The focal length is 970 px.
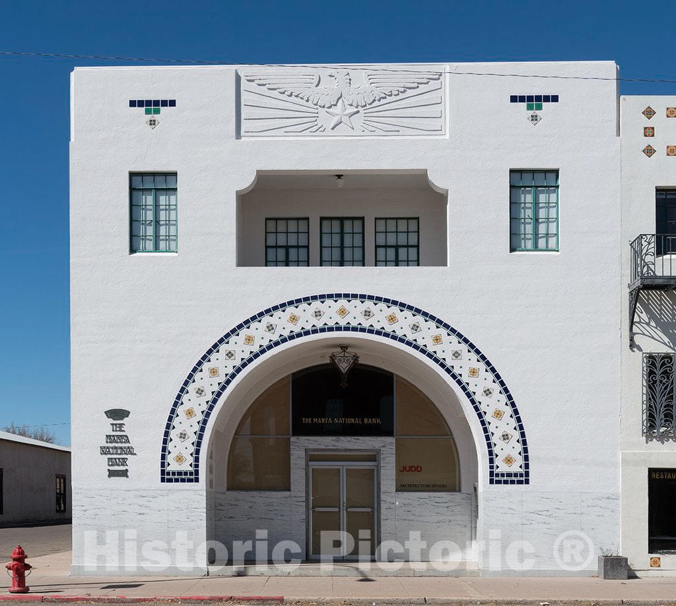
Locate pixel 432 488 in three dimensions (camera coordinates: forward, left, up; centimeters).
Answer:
(1856, -180, -356)

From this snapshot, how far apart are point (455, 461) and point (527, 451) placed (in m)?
2.38

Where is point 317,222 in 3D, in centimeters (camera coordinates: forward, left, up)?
(1862, 39, 155)

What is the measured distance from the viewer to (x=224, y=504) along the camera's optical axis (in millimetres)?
18562

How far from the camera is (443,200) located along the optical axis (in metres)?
18.7

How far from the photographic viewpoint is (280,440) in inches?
742

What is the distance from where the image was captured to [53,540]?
27.6 metres

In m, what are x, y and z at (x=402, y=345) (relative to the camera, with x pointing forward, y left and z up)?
(16.64, -1.11, -0.73)

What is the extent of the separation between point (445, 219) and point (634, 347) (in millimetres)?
4310

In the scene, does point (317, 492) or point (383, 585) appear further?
point (317, 492)

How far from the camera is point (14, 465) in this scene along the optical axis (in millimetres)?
38438

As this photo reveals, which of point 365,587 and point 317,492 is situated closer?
point 365,587

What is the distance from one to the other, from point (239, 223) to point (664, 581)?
9.49 m

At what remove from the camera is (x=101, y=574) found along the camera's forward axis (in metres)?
16.4

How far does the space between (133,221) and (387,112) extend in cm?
486

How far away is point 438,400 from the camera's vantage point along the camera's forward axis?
1877cm

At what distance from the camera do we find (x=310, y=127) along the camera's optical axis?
672 inches

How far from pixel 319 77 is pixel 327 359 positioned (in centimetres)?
538

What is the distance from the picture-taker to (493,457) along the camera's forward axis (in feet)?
54.2

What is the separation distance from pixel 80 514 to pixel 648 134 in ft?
38.7

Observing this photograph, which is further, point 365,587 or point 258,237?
point 258,237
